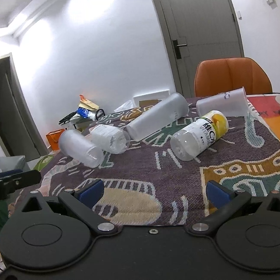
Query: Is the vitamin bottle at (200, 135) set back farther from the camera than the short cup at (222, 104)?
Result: No
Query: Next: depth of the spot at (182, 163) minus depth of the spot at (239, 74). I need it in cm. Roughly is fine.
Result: -44
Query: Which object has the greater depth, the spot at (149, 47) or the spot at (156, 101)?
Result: spot at (156, 101)
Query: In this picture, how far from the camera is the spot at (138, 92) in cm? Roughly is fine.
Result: 195
